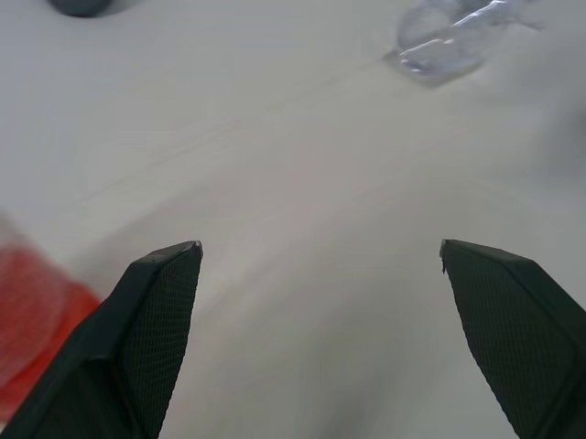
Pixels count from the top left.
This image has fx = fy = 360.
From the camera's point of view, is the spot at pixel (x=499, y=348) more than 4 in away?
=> No.
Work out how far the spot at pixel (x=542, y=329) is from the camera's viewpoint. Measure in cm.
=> The depth is 6.3 cm.
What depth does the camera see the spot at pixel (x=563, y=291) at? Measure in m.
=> It's roughly 0.067 m from the lens.
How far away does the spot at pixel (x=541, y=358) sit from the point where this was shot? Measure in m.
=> The depth is 0.064 m.
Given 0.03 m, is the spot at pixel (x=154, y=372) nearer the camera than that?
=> No.
